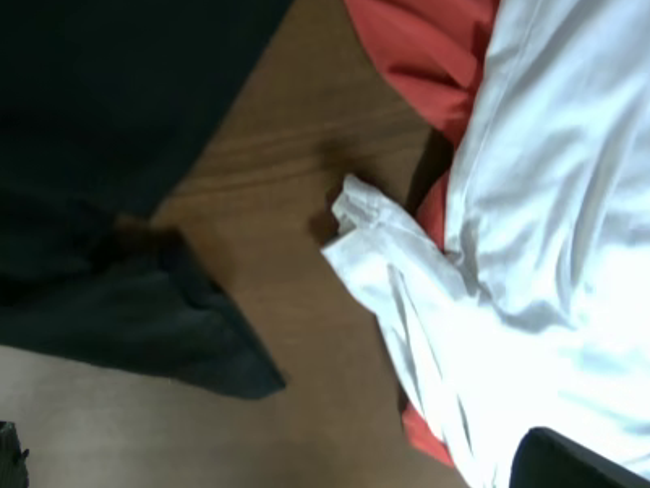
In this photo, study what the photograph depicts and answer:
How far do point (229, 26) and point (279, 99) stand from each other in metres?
0.045

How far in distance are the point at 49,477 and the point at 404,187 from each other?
365 mm

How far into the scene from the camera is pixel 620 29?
9.72 inches

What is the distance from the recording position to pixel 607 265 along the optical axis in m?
0.282

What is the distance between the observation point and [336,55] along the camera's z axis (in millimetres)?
273

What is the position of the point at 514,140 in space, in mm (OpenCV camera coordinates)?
(89, -49, 262)

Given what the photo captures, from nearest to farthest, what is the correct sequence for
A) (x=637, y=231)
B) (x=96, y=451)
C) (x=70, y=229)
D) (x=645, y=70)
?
(x=645, y=70), (x=637, y=231), (x=70, y=229), (x=96, y=451)

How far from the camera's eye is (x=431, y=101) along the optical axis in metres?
0.269

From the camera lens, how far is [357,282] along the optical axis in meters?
0.293

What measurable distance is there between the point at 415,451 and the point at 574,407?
103 millimetres

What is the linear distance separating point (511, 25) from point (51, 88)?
24.4 cm

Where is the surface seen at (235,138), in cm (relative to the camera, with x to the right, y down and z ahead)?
(-5.0, -5.9, 29.1)

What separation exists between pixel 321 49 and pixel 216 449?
281mm

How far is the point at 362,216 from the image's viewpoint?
27.9 cm

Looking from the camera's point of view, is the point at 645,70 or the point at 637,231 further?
the point at 637,231

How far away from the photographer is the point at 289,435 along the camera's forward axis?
14.28 inches

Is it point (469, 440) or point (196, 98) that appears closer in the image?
point (196, 98)

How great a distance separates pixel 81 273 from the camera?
330 millimetres

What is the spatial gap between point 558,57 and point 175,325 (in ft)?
0.852

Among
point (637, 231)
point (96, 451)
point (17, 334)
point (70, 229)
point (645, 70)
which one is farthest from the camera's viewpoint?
point (96, 451)

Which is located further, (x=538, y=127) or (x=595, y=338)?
(x=595, y=338)

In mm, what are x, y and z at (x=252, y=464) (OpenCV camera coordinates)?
(-54, 161, 376)

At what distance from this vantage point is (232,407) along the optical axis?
0.358m
